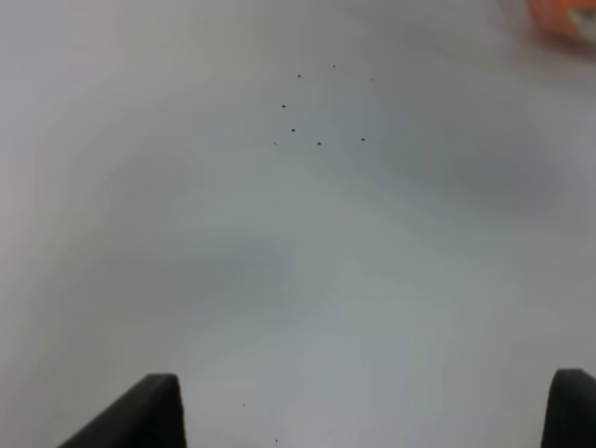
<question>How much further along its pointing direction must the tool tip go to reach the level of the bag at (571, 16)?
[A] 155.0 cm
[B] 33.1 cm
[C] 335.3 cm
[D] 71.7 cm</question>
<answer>[B] 33.1 cm</answer>
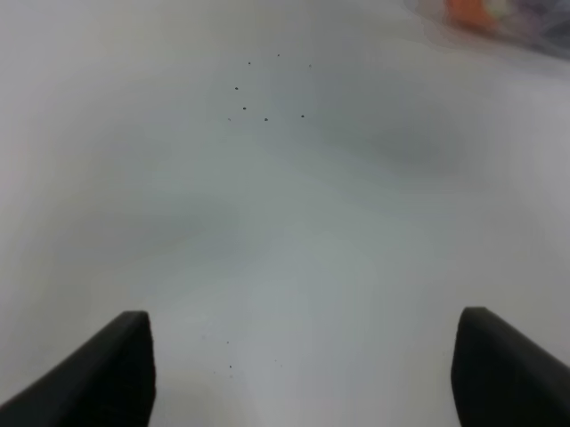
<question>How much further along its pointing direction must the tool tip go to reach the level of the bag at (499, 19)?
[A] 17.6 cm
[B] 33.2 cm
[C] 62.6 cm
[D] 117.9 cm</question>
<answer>[B] 33.2 cm</answer>
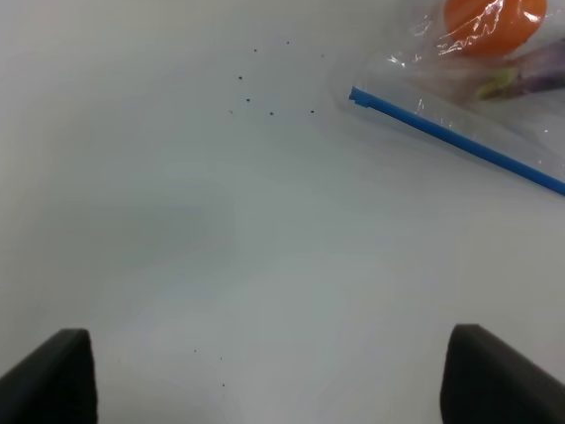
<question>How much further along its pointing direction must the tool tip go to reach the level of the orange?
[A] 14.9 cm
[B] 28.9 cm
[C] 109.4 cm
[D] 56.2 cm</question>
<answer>[B] 28.9 cm</answer>
